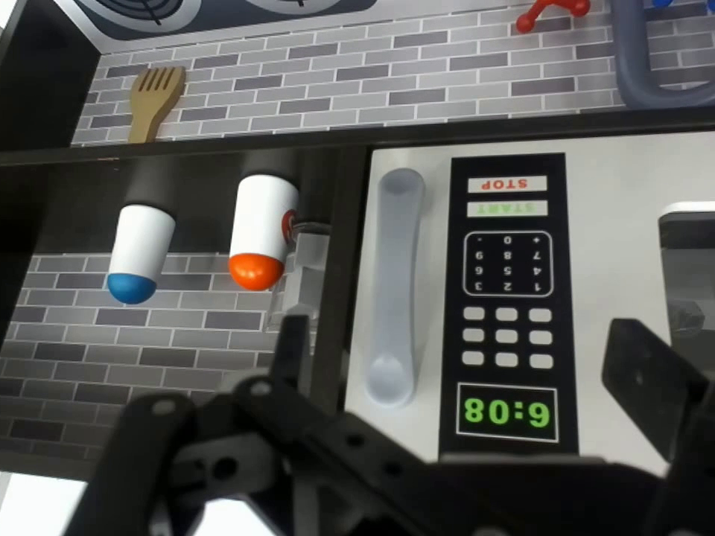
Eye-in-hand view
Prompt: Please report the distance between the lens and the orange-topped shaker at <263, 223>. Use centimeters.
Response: Its depth is about 27.9 cm.

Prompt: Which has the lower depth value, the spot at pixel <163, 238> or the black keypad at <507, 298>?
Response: The black keypad at <507, 298> is nearer.

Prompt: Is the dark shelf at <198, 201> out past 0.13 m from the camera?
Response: yes

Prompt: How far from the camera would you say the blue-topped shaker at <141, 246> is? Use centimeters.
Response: Looks like 33.0 cm.

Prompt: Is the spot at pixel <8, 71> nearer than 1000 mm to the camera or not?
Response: yes

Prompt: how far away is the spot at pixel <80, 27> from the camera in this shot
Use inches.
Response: About 19.1 in.

